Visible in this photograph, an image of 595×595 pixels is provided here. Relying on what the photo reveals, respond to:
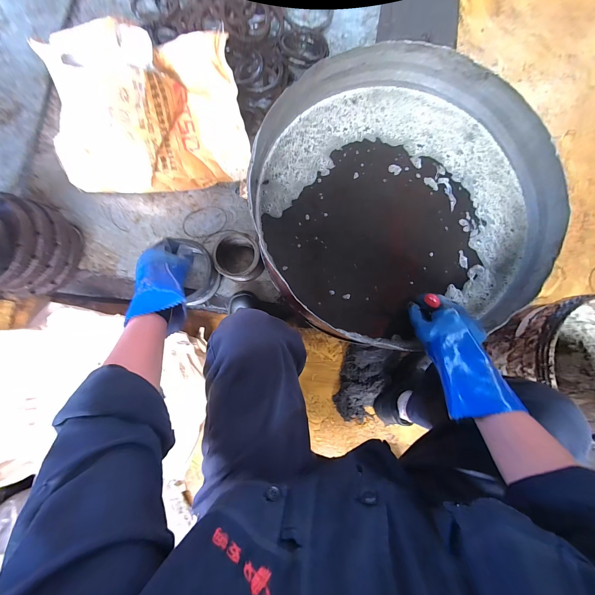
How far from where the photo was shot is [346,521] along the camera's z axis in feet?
0.853

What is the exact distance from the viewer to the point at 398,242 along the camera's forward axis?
544 millimetres

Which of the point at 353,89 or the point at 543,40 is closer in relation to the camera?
the point at 353,89

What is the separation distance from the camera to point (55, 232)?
656 mm

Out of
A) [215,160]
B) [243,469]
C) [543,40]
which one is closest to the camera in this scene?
[243,469]

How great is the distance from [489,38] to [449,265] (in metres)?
0.953

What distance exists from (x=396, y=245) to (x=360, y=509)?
17.50 inches

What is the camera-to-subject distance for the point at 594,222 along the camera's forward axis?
797mm

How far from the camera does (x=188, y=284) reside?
0.735 meters

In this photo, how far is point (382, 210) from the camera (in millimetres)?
549

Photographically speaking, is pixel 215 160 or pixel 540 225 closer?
pixel 540 225

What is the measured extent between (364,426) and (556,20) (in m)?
1.505

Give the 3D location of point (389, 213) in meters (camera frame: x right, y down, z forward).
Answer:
(0.189, -0.174, 0.549)

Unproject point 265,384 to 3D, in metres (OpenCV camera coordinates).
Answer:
(-0.040, 0.110, 0.337)

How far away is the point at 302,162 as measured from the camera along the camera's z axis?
1.787 feet

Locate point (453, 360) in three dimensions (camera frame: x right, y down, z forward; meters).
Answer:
(0.229, 0.092, 0.391)

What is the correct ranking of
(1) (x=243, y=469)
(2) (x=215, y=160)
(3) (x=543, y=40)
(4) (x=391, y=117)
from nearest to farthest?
(1) (x=243, y=469) → (4) (x=391, y=117) → (2) (x=215, y=160) → (3) (x=543, y=40)

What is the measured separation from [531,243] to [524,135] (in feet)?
0.679

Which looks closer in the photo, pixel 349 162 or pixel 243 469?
pixel 243 469

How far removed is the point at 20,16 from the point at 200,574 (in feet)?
4.695

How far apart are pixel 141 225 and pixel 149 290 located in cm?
48.1

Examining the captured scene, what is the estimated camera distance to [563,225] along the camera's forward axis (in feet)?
1.555

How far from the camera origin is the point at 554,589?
19.2 cm
